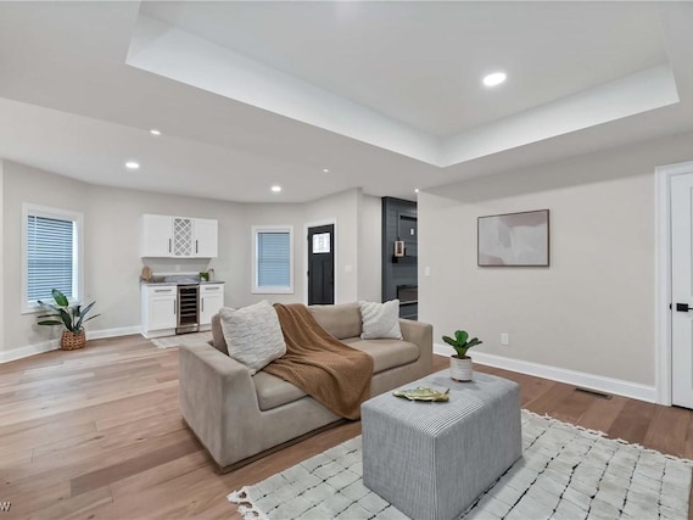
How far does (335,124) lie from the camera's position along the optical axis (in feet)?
9.14

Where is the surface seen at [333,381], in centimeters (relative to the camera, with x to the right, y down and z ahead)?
(-10, 88, 247)

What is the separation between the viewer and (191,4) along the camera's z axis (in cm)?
175

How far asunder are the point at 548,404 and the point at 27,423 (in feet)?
13.7

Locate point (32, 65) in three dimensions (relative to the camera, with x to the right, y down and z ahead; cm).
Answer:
(-170, -105, 178)

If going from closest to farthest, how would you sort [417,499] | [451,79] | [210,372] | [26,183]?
1. [417,499]
2. [210,372]
3. [451,79]
4. [26,183]

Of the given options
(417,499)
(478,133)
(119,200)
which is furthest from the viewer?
(119,200)

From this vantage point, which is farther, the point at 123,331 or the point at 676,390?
the point at 123,331

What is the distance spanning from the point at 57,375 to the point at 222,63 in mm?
3682

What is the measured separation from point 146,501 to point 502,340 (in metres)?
3.66

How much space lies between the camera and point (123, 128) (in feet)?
10.4

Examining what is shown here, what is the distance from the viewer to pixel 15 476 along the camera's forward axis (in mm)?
1875

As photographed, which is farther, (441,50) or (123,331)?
(123,331)

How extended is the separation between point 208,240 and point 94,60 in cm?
485

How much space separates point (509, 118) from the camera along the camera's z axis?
3268 millimetres

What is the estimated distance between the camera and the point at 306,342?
9.71 ft

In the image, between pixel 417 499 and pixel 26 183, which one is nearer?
pixel 417 499

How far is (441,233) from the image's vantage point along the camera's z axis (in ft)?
15.2

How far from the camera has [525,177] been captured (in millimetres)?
3870

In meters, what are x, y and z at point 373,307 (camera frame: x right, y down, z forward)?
(0.27, 0.50, 3.59)

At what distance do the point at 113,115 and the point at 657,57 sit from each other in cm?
377

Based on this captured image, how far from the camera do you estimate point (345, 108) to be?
2.86 m

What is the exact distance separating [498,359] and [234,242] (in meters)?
5.21
